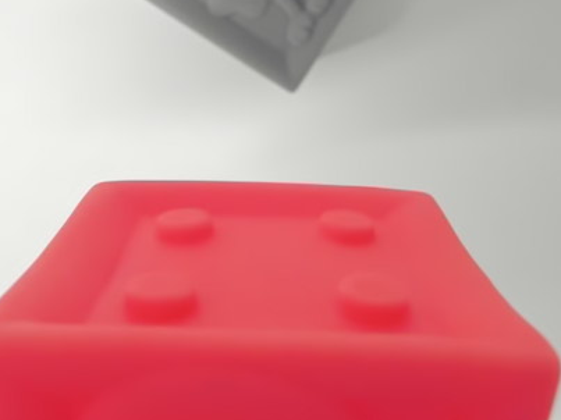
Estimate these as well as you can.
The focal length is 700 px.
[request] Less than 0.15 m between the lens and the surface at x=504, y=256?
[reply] no
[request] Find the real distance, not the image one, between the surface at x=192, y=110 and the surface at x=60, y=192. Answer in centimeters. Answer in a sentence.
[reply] Going straight from the surface at x=192, y=110 to the surface at x=60, y=192 covers 6.1 cm.
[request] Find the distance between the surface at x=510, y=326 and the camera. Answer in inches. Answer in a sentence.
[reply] Measured from the camera, the surface at x=510, y=326 is 2.8 in away.
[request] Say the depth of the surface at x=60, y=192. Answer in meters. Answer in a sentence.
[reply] Looking through the camera, the surface at x=60, y=192 is about 0.271 m away.
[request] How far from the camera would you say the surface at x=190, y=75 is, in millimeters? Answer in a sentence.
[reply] In this image, the depth of the surface at x=190, y=75 is roughly 257 mm.
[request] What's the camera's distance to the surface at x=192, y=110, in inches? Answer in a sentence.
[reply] Along the camera's viewing axis, the surface at x=192, y=110 is 10.3 in out.
